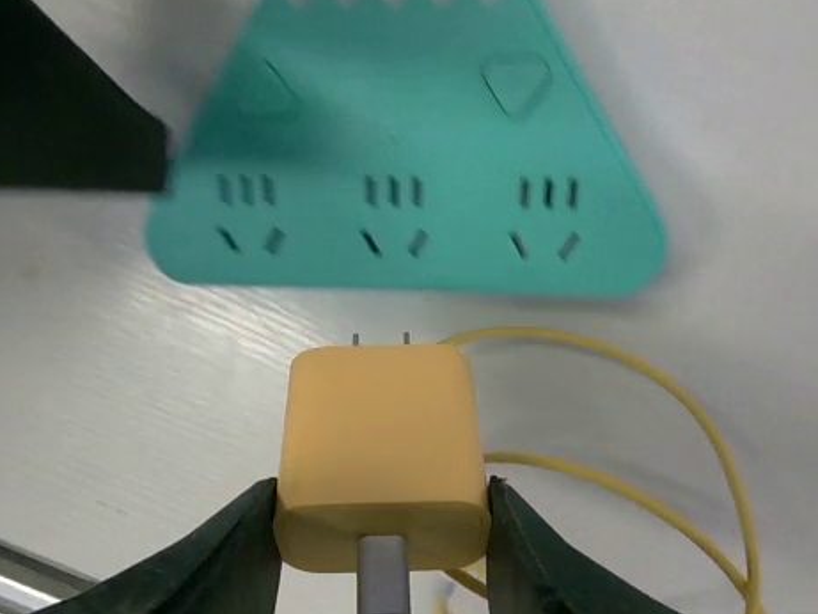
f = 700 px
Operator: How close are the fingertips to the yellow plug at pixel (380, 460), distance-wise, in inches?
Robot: ~0.6 inches
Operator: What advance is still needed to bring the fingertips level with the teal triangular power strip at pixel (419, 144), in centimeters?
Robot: ~9.2 centimeters
